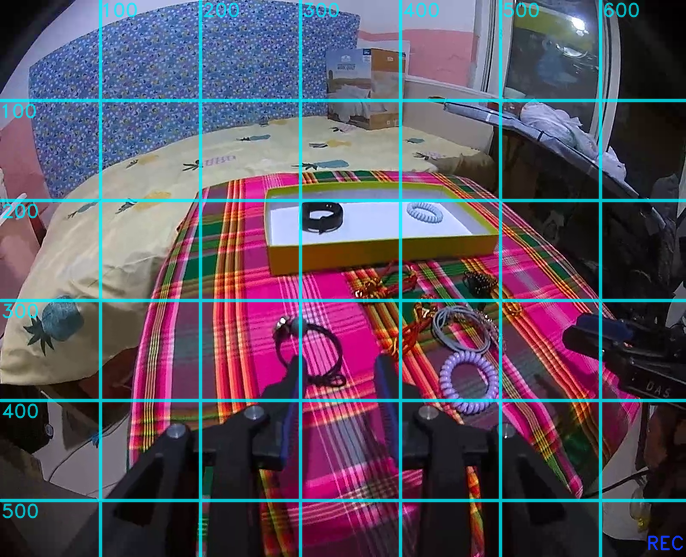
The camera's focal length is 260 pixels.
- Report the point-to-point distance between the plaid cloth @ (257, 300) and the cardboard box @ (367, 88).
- 56.8 inches
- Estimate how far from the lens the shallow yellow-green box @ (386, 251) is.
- 10.1 inches
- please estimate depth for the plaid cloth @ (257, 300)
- 8.9 inches
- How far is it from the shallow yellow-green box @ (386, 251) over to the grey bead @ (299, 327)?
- 4.6 inches
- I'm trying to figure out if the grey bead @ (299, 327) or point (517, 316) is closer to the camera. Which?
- The grey bead @ (299, 327)
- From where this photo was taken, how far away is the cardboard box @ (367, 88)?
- 43.5 inches
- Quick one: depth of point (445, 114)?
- 45.2 inches
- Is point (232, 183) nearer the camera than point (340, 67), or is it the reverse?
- Point (232, 183)
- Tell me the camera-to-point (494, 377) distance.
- 6.8 inches
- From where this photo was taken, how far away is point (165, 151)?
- 35.1 inches
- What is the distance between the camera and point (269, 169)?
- 26.8 inches
